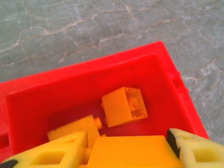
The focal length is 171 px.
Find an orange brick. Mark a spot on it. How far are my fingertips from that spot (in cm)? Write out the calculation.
Where the fingertips would meet: at (131, 139), depth ≈ 9.4 cm
Orange brick: at (133, 162), depth ≈ 6.1 cm
Ahead = object depth - fingertip depth = 6.1 - 9.4 = -3.3 cm
Right of the fingertips ≈ 0.0 cm
Down from the fingertips ≈ -0.4 cm
Straight-line distance = sqrt(ahead^2 + right^2 + down^2) = sqrt((-3.3)^2 + 0.0^2 + (-0.4)^2) = 3.3 cm
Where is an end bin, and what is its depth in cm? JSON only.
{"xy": [183, 97], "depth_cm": 11.6}
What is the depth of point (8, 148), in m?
0.090
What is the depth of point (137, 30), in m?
0.223
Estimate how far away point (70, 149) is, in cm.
7.0
